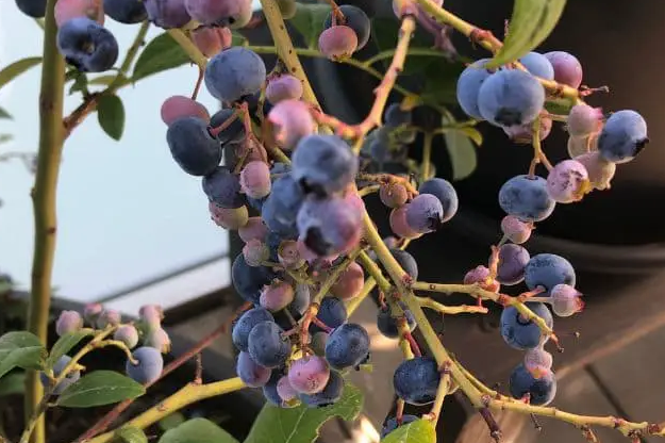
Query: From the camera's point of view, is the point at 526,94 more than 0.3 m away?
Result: no
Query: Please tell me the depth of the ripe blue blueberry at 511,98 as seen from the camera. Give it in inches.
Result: 10.3 in
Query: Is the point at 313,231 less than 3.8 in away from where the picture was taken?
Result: no
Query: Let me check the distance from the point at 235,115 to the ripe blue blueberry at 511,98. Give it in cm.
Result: 6.9 cm
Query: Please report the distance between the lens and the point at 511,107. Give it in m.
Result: 0.261 m
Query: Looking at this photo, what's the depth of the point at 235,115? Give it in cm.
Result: 28.8 cm
